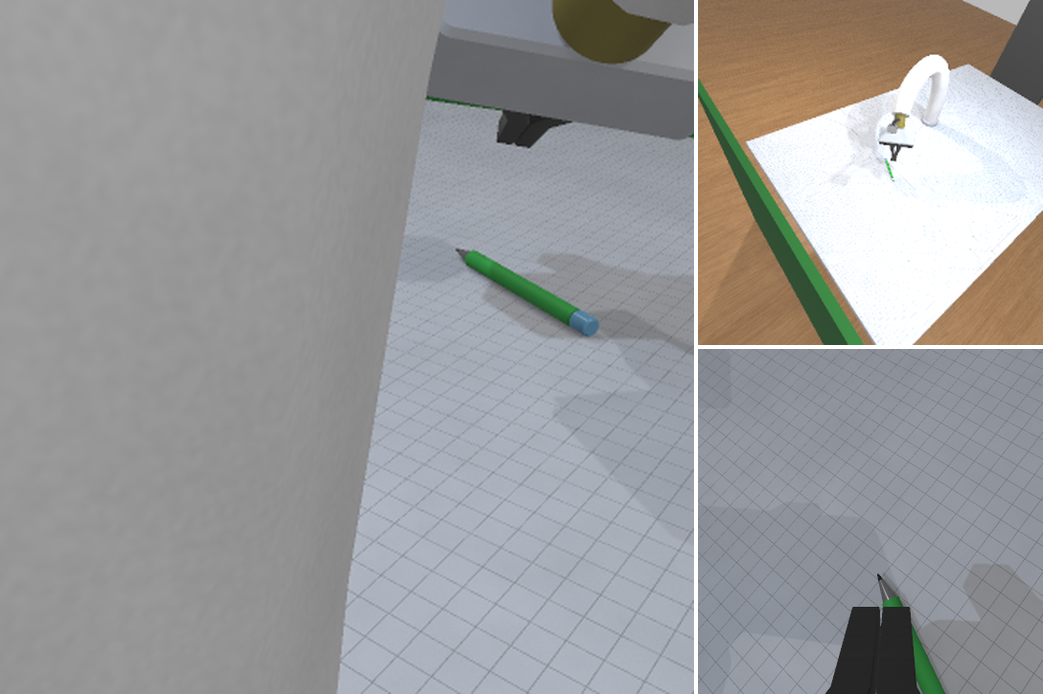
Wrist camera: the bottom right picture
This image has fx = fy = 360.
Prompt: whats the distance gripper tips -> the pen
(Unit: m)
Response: 0.080 m

